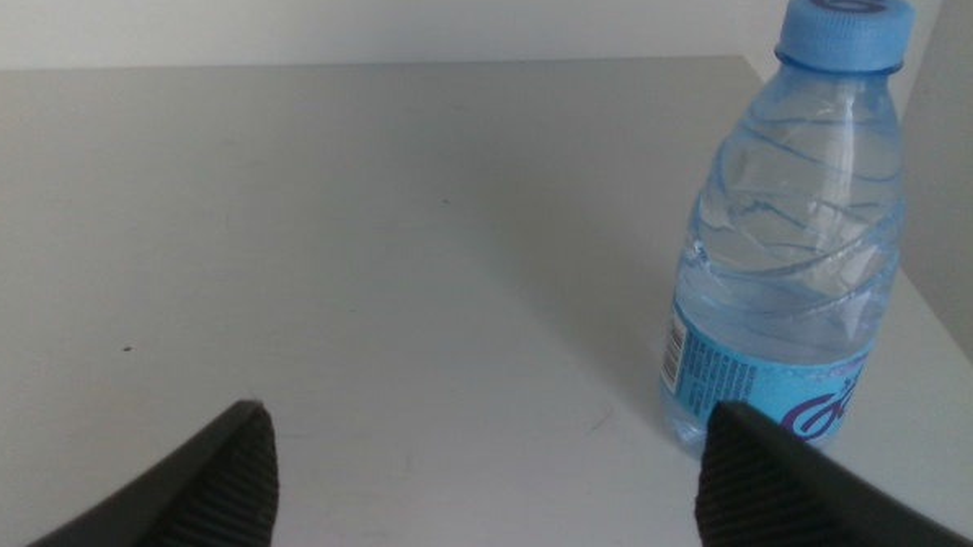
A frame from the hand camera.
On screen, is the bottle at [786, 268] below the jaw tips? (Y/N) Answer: N
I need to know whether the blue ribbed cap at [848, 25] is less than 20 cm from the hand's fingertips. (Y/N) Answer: Y
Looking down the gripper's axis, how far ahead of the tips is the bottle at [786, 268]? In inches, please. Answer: 4.1 in
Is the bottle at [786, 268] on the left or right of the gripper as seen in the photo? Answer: right
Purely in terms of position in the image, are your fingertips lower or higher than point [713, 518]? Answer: higher
